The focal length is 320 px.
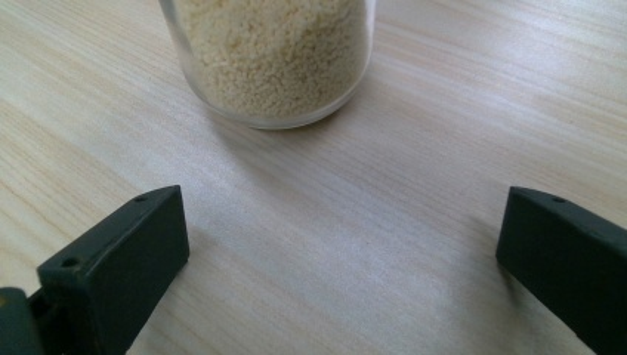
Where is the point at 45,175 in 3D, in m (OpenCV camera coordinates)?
(-0.120, -0.001, 0.143)

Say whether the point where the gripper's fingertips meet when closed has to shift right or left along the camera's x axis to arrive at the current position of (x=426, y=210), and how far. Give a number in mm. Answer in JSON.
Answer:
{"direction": "right", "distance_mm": 38}

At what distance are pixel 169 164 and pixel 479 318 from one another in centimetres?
13.9

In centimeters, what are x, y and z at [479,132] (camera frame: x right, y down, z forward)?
(7.6, -2.0, 14.6)

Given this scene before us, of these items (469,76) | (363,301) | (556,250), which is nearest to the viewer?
(556,250)

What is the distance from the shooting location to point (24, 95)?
0.164m

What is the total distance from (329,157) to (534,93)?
4.16 inches

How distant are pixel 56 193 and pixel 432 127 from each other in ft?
0.557

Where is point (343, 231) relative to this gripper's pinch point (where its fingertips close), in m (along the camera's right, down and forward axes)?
(0.003, 0.015, 0.016)

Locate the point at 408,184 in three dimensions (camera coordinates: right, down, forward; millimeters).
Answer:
(41, 3, 136)

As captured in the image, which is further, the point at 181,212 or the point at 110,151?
the point at 110,151

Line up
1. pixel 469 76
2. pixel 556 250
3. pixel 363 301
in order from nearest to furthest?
pixel 556 250
pixel 363 301
pixel 469 76

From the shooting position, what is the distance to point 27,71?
17.2cm

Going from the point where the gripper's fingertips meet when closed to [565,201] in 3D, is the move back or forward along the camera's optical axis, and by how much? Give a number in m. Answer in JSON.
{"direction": "back", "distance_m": 0.034}

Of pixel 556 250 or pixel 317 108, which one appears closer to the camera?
pixel 556 250

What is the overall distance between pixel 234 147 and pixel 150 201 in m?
0.071

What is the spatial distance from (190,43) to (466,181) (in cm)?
12.2

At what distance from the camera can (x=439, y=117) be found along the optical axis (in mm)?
151

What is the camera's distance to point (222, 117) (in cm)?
15.6

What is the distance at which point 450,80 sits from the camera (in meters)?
0.161

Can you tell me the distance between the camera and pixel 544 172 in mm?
136

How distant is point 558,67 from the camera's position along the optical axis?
0.528ft

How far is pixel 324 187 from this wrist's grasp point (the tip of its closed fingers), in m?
0.025

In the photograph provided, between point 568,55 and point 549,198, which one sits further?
point 568,55

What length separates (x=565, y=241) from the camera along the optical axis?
0.072 metres

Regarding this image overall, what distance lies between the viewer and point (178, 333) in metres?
0.111

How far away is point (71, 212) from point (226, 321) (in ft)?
0.273
